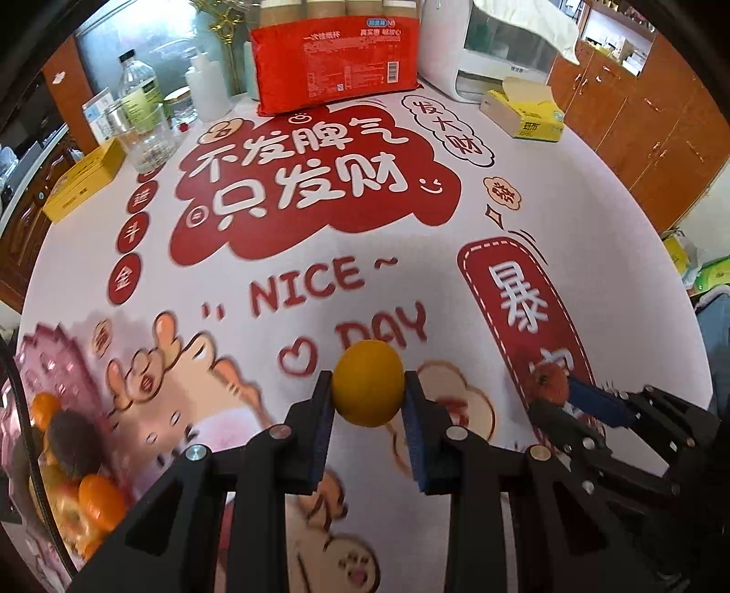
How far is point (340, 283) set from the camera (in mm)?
222

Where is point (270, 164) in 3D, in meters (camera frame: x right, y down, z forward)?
(-0.108, -0.169, 0.283)

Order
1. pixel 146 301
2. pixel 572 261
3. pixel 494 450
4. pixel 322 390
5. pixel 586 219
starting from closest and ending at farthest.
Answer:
1. pixel 494 450
2. pixel 322 390
3. pixel 146 301
4. pixel 572 261
5. pixel 586 219

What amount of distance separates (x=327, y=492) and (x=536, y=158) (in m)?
0.496

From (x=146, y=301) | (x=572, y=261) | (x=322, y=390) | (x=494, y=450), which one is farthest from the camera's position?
(x=572, y=261)

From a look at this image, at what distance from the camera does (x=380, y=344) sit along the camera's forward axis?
0.112m

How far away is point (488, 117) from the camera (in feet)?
1.221

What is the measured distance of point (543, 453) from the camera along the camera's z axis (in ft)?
0.197

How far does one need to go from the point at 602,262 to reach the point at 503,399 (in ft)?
0.790

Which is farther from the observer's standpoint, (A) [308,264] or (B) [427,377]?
(A) [308,264]

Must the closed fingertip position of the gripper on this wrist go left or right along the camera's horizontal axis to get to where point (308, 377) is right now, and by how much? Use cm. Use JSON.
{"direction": "left", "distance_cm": 3.8}

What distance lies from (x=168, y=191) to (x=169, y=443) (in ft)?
0.949

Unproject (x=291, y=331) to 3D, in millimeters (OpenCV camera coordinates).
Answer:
(-53, 17, 203)

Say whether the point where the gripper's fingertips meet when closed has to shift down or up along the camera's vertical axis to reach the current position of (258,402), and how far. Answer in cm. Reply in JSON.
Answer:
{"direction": "down", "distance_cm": 3.1}

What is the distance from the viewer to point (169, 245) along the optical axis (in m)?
0.232

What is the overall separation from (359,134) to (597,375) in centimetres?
38.9

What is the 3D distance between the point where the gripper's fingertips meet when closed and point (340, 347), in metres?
0.072

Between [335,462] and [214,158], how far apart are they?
0.370m

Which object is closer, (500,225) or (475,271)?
(475,271)

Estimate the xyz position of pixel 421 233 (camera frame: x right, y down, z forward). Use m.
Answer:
(0.053, -0.069, 0.247)

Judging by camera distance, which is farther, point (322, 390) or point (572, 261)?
point (572, 261)

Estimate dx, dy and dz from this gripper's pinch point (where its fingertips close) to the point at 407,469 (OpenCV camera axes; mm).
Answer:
(30, 74, 37)

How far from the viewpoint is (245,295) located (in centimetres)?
21.4

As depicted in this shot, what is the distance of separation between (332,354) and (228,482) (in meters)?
0.138

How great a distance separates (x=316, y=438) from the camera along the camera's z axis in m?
0.077

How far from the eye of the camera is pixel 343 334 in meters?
0.204

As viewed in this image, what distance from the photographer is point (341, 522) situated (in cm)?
14.9
